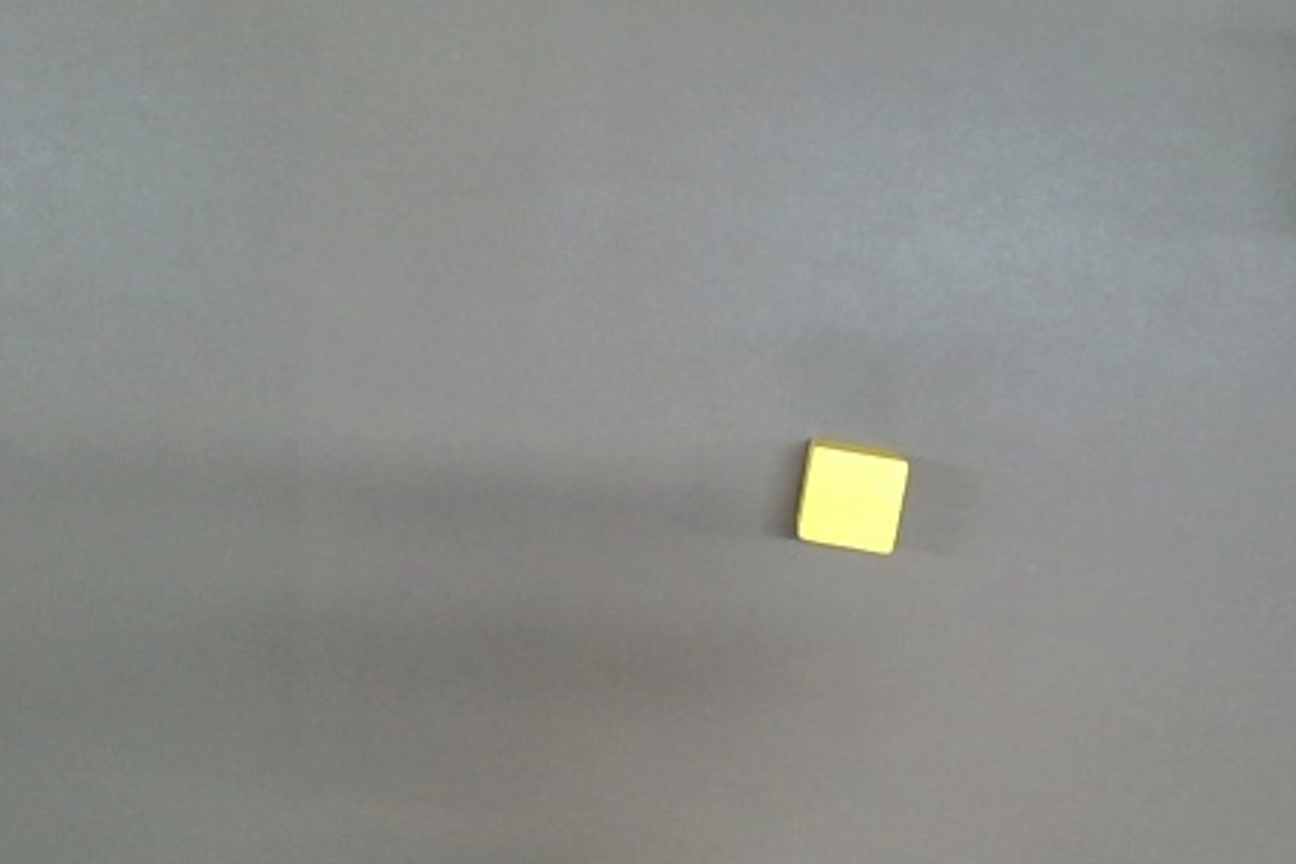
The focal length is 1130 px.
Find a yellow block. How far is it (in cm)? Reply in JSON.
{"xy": [850, 483], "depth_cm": 58.0}
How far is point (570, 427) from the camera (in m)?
0.622
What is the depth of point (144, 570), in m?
0.637
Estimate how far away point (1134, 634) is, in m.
0.637
